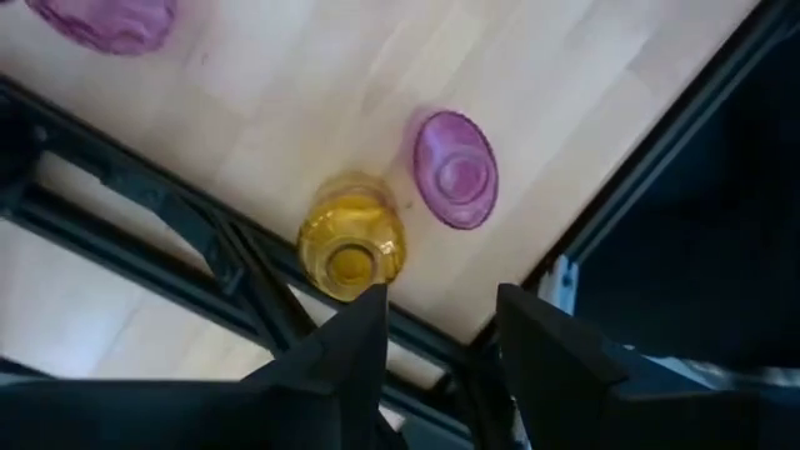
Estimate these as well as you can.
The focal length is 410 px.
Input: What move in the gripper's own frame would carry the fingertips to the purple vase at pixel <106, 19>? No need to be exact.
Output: Left: 0.16 meters, then up: 0.09 meters, then forward: 0.13 meters
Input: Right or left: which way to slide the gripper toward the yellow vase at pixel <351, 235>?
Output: Left
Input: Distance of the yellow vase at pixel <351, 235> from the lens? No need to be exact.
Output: Around 0.21 meters
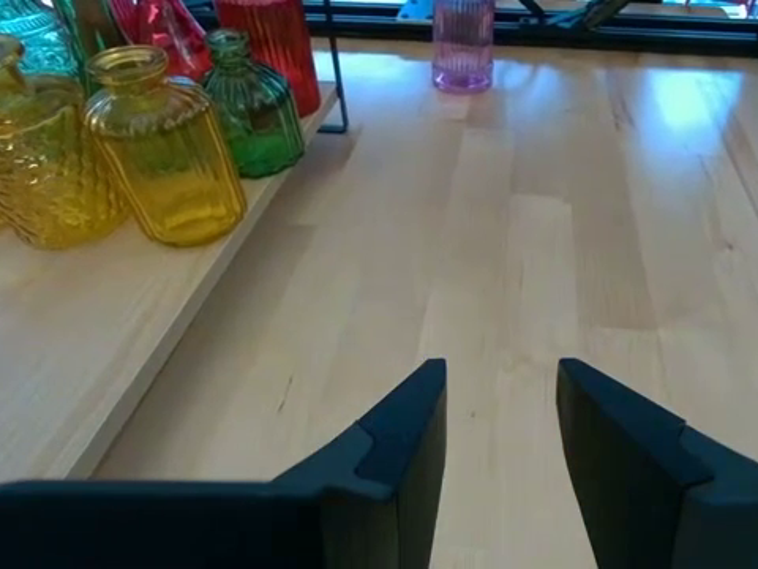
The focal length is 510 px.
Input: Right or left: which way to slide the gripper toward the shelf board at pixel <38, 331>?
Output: Left
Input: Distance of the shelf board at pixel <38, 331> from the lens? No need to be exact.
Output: Around 0.25 meters
